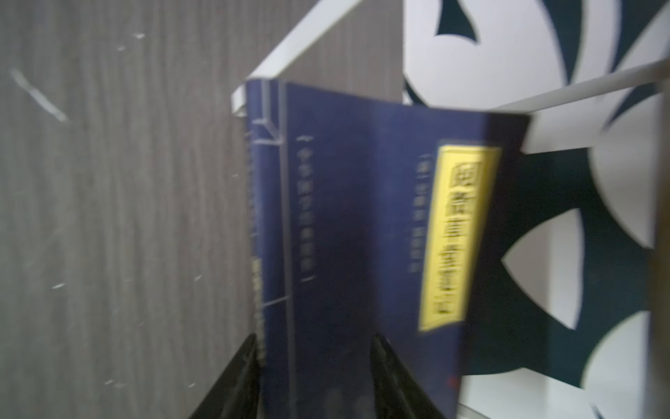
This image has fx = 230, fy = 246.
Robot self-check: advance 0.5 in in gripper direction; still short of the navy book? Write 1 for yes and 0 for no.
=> 1
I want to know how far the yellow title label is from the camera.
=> 4 in
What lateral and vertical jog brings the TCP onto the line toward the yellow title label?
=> 3 in to the right and 2 in up
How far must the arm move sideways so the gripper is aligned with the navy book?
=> 1 in to the right
